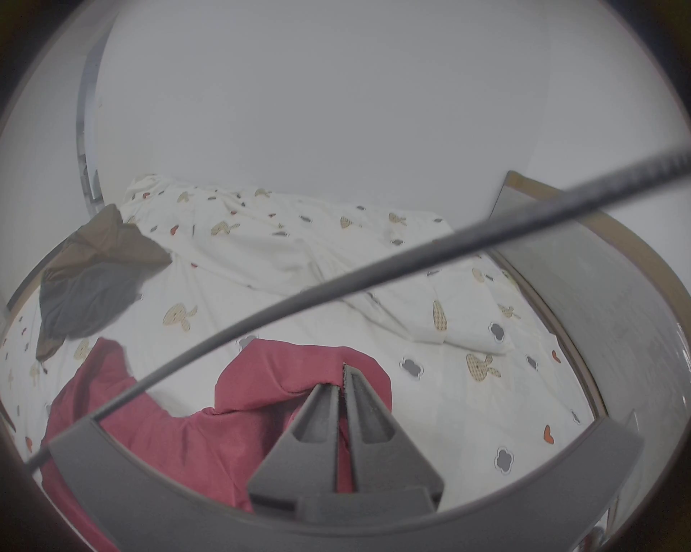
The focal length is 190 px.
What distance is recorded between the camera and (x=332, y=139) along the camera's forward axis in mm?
652

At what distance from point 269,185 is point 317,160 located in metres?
0.25

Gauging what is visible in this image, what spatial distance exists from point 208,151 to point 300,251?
2.746 feet

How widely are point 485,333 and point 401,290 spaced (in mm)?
193

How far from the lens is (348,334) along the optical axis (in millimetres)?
335

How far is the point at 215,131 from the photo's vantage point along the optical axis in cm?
61.7

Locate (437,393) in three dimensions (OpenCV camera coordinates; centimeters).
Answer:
(15.3, 19.3, 25.8)

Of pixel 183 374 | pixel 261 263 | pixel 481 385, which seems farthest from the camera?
pixel 261 263

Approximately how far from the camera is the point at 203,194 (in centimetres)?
61.2

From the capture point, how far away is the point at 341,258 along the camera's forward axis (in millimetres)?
399

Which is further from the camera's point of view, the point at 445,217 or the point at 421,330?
the point at 445,217

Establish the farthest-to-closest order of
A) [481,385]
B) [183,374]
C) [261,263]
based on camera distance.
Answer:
[261,263], [481,385], [183,374]

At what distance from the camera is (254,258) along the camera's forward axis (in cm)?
40.7

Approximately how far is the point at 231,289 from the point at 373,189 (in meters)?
0.68

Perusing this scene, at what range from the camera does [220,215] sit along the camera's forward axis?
0.49 m

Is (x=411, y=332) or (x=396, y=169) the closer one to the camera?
(x=411, y=332)

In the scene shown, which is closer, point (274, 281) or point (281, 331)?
point (281, 331)

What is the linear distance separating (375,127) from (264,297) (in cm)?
74.3

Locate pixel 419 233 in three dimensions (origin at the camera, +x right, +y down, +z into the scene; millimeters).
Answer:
(276, -158, 649)

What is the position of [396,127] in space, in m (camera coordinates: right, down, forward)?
(0.211, -0.599, 0.613)

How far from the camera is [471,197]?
76.9 centimetres

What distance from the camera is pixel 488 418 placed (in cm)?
21.8

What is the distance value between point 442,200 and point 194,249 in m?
1.00
